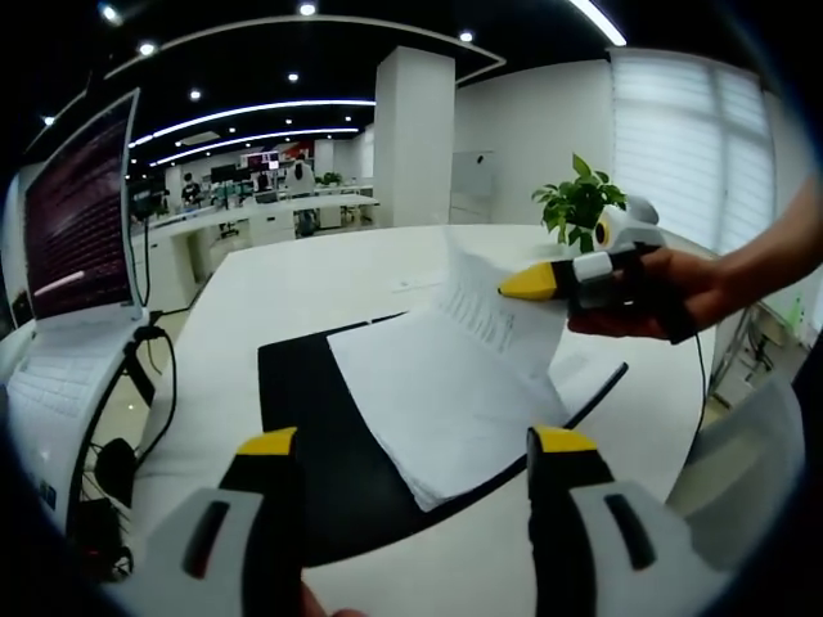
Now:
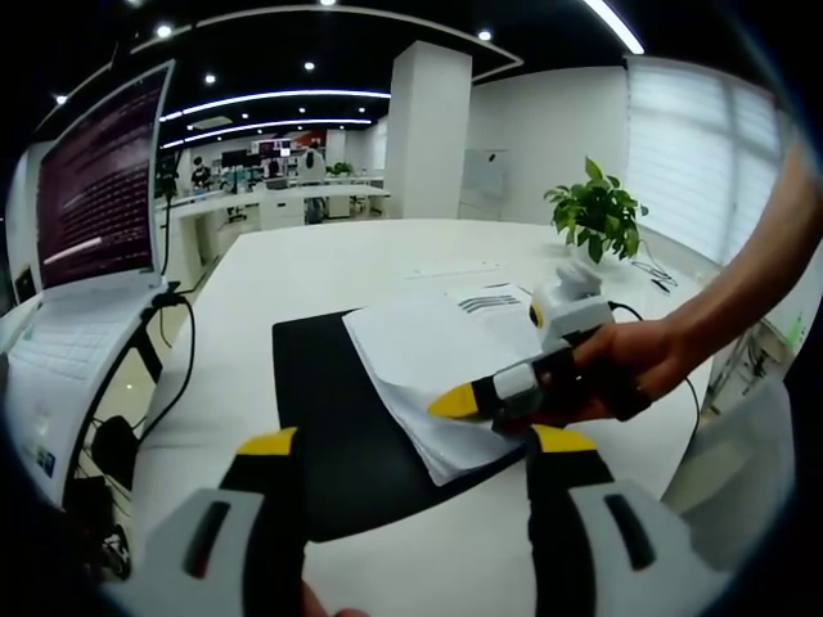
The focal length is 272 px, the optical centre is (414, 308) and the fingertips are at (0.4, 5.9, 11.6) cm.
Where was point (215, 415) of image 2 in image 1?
[205, 441]
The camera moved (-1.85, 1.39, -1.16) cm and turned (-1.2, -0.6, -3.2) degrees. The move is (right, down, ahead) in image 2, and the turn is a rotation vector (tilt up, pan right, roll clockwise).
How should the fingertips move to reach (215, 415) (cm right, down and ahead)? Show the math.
In image 1: (205, 441)
Lens distortion: too large to triangulate
Depth by eye ≈ 21.9 cm
Right of the camera ≈ -21.7 cm
Down from the camera ≈ 11.7 cm
From the fingertips = (right, down, depth) - fingertips = (-21.7, 11.7, 21.9) - (0.4, 5.9, 11.6) = (-22.1, 5.8, 10.3) cm
Is that point where the fingertips would close? no
